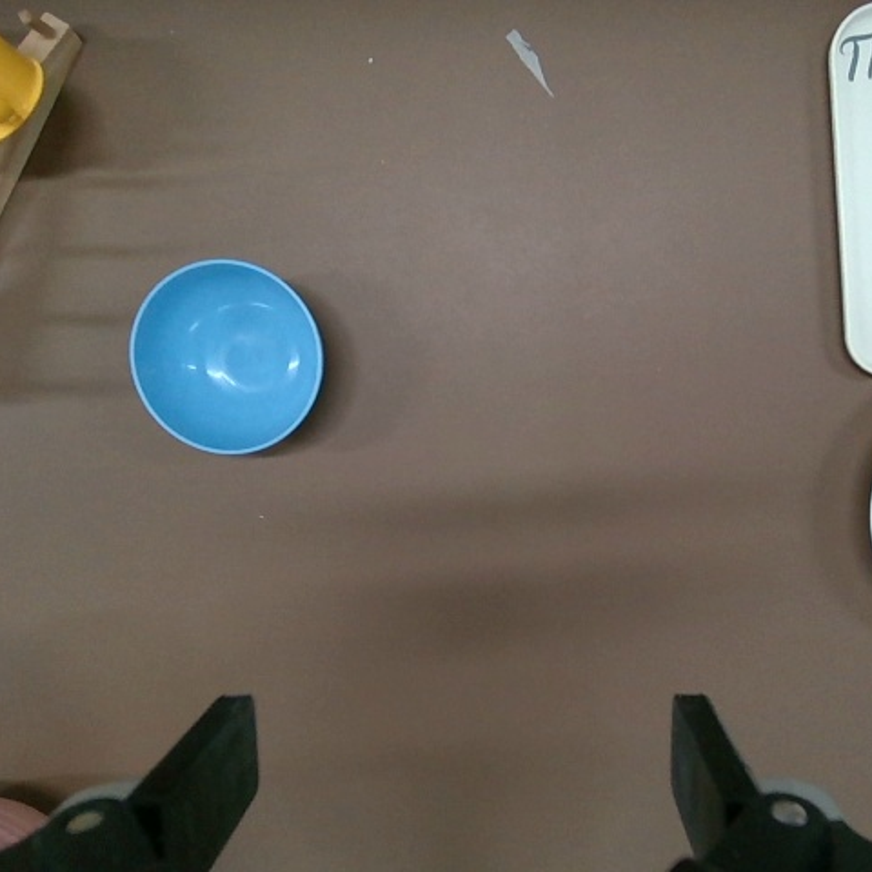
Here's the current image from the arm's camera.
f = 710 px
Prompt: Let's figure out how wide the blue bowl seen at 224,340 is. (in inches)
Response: 5.1

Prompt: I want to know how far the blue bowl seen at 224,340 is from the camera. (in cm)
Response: 52.1

